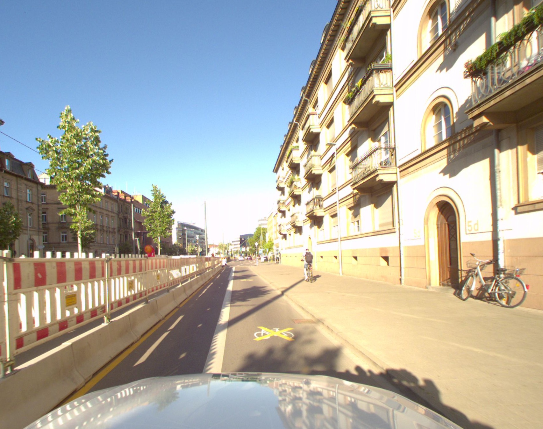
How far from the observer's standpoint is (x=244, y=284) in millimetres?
16601

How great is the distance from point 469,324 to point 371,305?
106 inches

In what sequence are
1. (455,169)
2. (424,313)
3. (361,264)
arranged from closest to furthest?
1. (424,313)
2. (455,169)
3. (361,264)

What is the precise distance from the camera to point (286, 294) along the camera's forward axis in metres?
11.4

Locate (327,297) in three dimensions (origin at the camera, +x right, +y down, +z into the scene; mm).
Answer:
(1815, 2768, 10408)

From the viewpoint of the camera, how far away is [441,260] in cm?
1118

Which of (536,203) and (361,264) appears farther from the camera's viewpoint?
(361,264)

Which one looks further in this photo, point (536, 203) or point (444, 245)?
point (444, 245)

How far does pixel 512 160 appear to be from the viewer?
27.3ft

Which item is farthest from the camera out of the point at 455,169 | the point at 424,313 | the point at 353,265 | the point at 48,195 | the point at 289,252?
the point at 48,195

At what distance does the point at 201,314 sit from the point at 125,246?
2616 inches

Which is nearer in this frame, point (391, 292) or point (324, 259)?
point (391, 292)

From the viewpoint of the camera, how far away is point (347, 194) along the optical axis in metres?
19.3

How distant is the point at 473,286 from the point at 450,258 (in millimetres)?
2472

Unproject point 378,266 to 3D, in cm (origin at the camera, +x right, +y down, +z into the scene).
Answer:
(494, 250, 1514)

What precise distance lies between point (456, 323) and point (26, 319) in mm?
6920

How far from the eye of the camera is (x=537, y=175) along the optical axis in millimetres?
7890

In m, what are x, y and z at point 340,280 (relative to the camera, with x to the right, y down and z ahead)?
(3.38, 3.33, 15.83)

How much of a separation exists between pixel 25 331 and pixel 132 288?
10.4 ft

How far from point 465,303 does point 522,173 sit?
3223mm

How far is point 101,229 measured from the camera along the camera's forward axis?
61.1 metres

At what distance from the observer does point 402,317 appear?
22.9 feet

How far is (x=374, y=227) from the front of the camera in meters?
15.6
